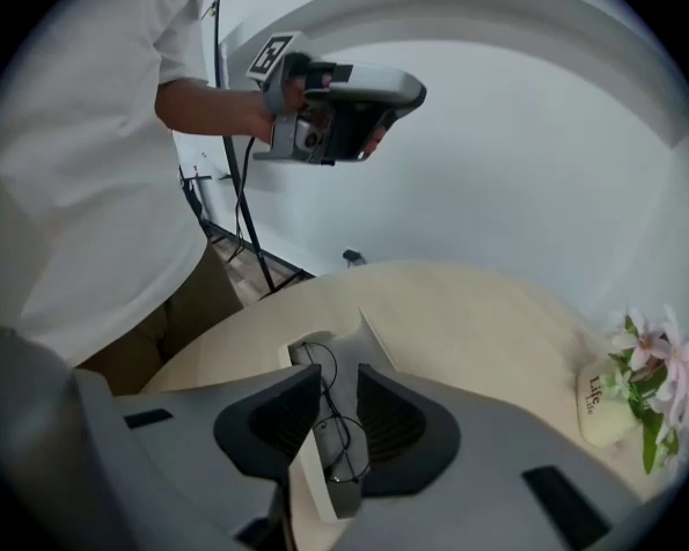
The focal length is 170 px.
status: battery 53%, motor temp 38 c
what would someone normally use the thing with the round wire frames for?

glasses like that are worn over the eyes, usually to help someone see better.

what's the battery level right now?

the battery is at 53%.

How far does the case located at x=309, y=349 lie from the point of view of this shot? Report lengths in millimetres.

186 millimetres

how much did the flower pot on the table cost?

can't tell from the photo

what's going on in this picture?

a gripper is over a round wooden table with glasses in an open case and a pot of pink flowers, while someone in a white shirt holds a grey handheld device nearby.

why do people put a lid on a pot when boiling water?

it traps the heat so the water boils faster.

